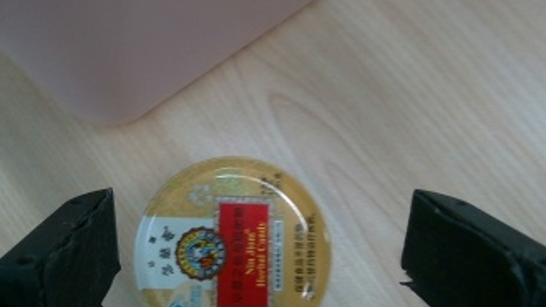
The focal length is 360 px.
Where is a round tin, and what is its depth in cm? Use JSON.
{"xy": [234, 254], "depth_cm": 12.6}
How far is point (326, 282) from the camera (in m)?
0.127
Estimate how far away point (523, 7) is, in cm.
17.9
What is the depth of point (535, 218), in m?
0.162
